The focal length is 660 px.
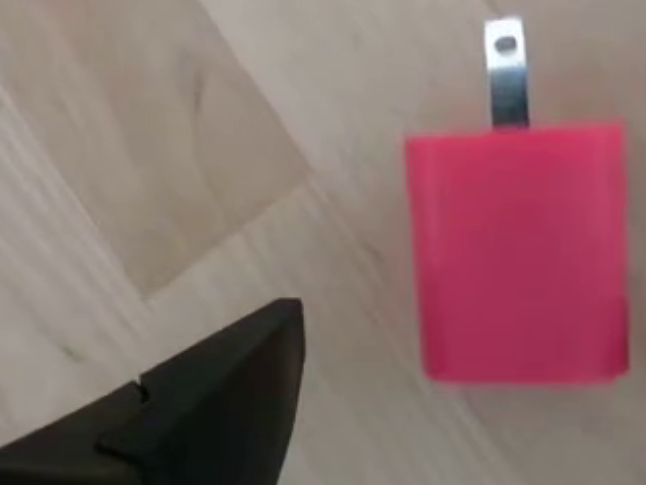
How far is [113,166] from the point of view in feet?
0.496

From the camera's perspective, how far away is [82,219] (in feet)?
0.510

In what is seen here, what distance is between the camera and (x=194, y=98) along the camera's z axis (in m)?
0.143

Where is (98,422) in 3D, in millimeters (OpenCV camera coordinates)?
(-21, 18, 69)

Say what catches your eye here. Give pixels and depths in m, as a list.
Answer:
- red plug block (518,255): 0.091 m

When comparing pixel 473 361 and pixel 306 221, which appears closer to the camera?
pixel 473 361

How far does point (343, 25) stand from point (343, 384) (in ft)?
0.243

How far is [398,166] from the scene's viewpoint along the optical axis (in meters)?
0.131

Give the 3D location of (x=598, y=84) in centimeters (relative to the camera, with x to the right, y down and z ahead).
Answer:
(5.2, -3.0, 11.7)

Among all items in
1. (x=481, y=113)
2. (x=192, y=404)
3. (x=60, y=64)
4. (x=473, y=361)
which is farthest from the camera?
(x=60, y=64)

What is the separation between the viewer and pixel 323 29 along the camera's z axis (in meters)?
0.132

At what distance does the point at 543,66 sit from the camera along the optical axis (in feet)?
0.392

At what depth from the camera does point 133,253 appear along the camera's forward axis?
153 mm

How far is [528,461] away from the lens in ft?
0.430

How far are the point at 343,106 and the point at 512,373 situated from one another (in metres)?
0.065

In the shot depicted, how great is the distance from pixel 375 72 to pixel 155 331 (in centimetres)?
7.5

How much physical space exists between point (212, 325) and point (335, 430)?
35 mm

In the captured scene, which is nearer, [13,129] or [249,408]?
[249,408]
